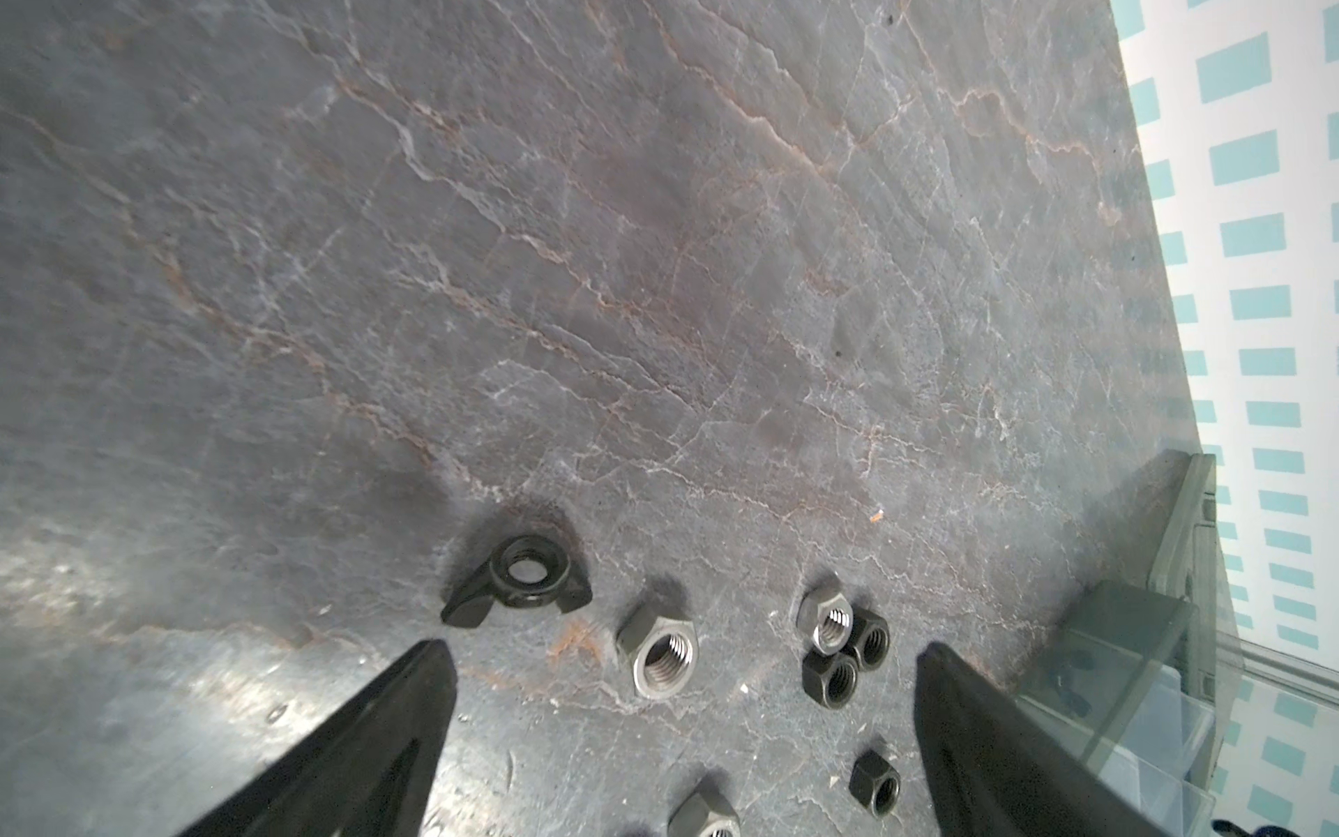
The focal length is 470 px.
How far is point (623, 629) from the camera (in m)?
0.151
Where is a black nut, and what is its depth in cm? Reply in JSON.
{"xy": [830, 675], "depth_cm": 18.6}
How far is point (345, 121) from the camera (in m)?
0.108
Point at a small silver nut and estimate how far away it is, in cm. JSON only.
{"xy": [657, 637], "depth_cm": 14.3}
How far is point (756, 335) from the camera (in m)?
0.170
